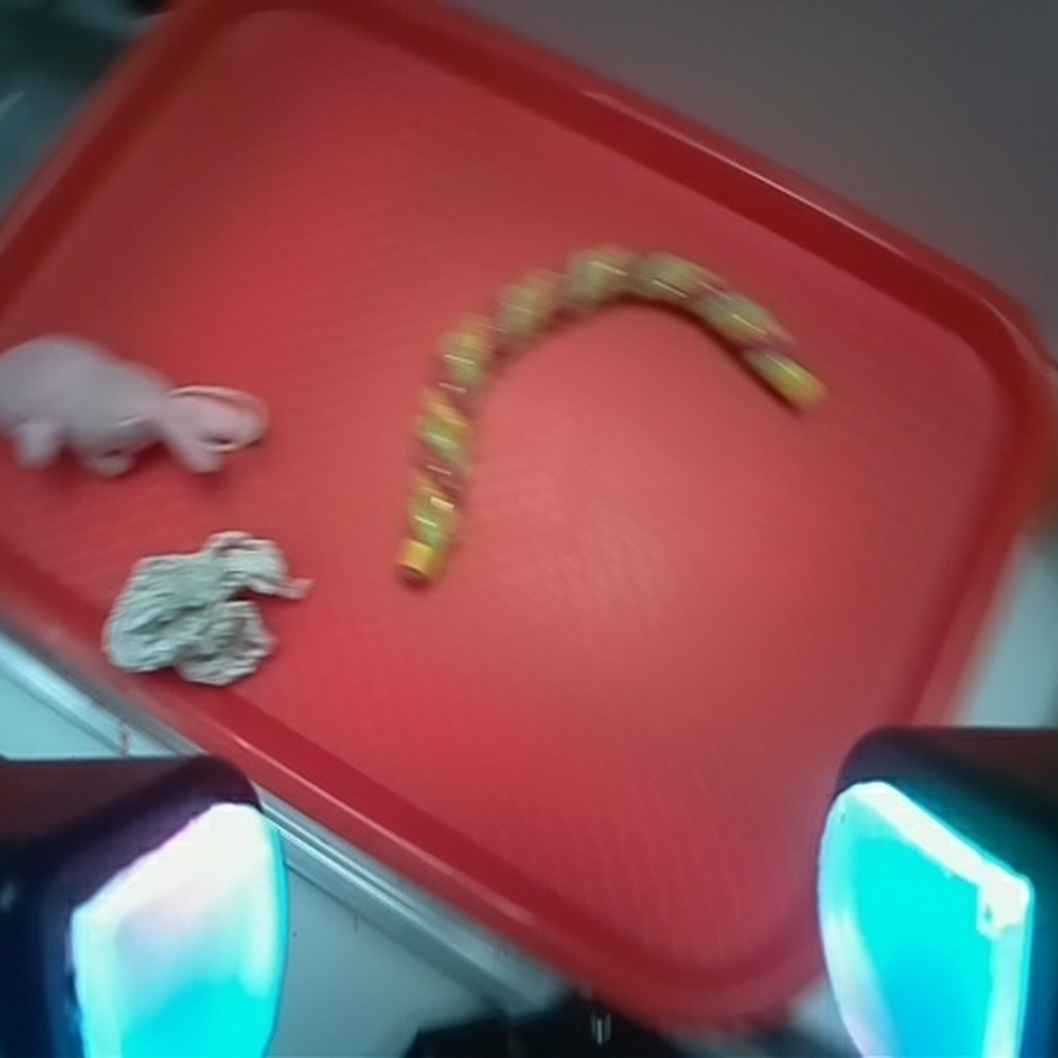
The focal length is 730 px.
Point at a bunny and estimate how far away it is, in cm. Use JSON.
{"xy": [56, 395], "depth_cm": 27.5}
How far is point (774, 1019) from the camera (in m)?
0.258
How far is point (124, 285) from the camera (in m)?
0.309
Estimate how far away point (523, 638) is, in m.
0.288
